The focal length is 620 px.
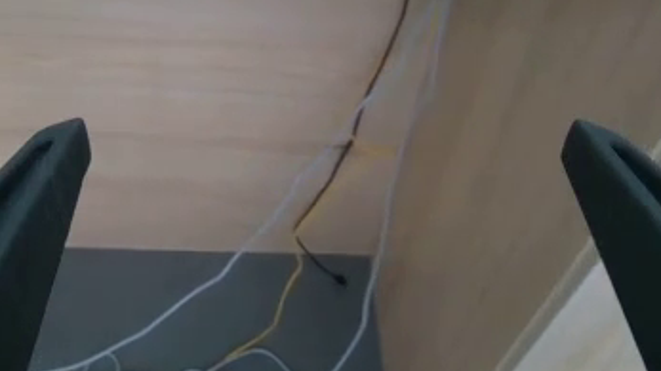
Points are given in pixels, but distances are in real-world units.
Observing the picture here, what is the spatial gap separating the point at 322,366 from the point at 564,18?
2.596 ft

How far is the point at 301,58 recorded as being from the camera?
0.963m

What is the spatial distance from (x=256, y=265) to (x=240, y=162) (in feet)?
0.861

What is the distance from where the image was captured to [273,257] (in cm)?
130.5

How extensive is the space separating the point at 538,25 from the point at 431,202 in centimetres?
36.3

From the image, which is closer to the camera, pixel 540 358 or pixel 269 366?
pixel 540 358

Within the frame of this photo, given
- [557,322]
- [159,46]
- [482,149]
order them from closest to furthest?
[557,322]
[482,149]
[159,46]

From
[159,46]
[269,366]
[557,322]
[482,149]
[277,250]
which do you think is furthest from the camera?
[277,250]

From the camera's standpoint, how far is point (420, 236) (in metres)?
1.005

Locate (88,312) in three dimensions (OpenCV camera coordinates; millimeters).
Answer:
(-454, 240, 1192)

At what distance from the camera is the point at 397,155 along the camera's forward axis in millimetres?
1128

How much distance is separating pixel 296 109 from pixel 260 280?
39.6cm

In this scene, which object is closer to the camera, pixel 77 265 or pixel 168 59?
pixel 168 59

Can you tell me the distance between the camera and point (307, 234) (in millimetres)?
1280

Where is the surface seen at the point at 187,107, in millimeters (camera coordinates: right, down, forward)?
(-230, -126, 1021)

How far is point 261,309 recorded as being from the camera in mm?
1237

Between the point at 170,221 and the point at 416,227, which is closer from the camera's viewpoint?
the point at 416,227

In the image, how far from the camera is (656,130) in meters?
0.463

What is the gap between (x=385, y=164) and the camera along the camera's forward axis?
1.142 m

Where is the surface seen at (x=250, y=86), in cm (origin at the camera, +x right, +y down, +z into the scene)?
(-12.5, -15.5, 99.9)

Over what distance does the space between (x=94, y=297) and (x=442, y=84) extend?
30.09 inches

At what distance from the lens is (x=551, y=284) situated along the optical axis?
0.606 m

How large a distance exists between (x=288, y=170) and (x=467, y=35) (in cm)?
43.8
